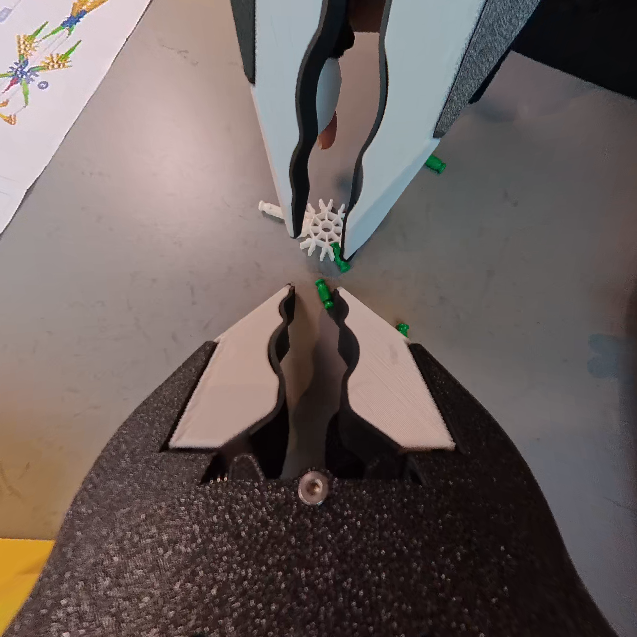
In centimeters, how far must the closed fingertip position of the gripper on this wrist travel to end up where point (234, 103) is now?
14.7

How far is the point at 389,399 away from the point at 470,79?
0.098m

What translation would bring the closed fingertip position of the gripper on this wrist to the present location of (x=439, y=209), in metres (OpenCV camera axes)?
(0.077, -0.055, 0.017)

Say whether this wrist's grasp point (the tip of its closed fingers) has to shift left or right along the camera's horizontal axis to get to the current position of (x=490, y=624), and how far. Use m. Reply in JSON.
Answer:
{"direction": "right", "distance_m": 0.024}

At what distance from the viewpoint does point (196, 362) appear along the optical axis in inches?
3.42

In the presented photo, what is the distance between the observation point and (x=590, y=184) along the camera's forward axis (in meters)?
0.177

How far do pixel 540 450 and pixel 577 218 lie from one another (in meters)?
0.146

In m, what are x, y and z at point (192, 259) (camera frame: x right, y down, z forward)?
(-0.074, -0.035, 0.158)

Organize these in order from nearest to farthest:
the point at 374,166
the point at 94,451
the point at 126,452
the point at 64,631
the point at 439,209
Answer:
1. the point at 64,631
2. the point at 126,452
3. the point at 374,166
4. the point at 94,451
5. the point at 439,209

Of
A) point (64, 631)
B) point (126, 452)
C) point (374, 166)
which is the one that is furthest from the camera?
point (374, 166)

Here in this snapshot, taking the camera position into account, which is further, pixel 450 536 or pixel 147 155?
pixel 147 155

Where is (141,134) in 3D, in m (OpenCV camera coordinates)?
(-0.115, -0.120, 0.174)

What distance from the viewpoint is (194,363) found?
3.40 inches

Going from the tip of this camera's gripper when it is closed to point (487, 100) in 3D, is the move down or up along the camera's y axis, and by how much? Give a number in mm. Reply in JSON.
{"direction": "up", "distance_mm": 140}

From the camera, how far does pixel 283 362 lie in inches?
5.78

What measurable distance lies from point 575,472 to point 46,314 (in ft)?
0.968

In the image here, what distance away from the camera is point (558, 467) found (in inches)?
5.49

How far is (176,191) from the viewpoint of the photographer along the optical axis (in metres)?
0.166

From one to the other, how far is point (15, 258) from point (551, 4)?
0.378m

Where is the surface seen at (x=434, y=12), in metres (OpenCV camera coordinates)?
(0.032, -0.085, 0.074)

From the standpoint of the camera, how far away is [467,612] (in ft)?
0.126

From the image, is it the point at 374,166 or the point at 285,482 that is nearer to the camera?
the point at 285,482

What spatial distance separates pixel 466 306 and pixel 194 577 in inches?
6.47

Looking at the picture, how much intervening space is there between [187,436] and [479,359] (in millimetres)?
150

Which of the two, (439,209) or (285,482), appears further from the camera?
(439,209)

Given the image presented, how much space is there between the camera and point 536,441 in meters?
0.142

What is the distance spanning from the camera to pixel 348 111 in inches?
7.22
